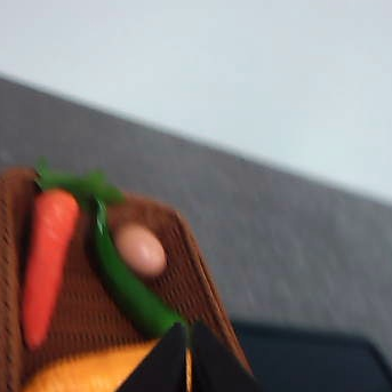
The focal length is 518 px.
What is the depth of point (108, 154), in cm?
70.8
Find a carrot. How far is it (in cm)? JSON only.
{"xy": [46, 262], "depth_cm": 41.9}
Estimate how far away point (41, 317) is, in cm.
39.3
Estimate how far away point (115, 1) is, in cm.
71.3
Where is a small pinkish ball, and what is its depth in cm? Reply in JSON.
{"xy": [141, 248], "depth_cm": 49.7}
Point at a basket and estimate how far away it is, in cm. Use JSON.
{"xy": [11, 314], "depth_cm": 34.3}
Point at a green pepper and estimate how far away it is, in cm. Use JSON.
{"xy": [126, 280], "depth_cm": 46.7}
